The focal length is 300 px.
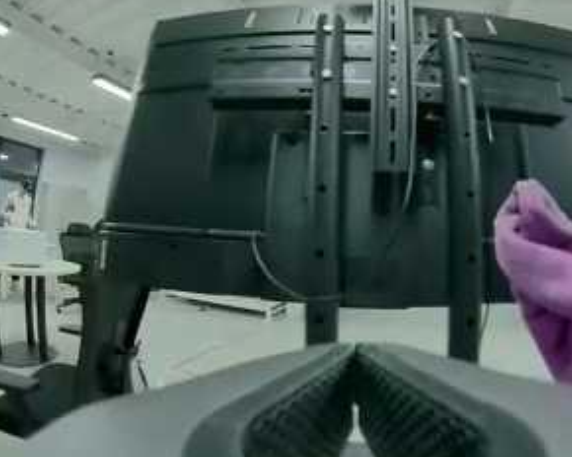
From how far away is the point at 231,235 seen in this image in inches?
22.60

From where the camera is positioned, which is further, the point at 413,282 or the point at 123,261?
the point at 123,261

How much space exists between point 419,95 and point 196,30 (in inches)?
23.42

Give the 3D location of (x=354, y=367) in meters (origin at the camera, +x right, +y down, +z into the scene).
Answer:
(0.024, 0.053, 0.107)

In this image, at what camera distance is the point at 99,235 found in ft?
2.127

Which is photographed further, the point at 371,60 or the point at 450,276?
the point at 371,60

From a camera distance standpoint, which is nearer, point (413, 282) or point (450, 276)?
point (450, 276)

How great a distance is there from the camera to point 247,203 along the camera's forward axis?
0.580 meters

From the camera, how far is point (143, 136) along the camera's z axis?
66.0 centimetres

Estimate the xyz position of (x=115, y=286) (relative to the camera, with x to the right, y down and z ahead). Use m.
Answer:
(-0.373, 0.130, 0.632)

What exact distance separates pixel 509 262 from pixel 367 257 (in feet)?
1.037

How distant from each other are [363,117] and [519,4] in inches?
77.40

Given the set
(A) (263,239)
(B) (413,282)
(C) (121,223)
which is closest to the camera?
(B) (413,282)

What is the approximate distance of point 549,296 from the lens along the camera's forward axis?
13.8 centimetres

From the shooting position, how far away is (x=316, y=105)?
0.438m

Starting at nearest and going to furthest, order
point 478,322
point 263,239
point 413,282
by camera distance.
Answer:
point 478,322 < point 413,282 < point 263,239

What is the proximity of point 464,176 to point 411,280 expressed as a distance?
0.189 meters

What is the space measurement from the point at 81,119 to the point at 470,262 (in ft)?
18.748

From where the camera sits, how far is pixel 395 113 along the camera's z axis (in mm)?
441

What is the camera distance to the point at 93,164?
17.374ft

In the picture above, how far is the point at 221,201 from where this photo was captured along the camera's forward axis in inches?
23.31

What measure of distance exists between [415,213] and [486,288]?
0.589 ft

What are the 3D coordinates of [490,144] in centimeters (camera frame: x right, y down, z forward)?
(38.3, -15.5, 46.4)
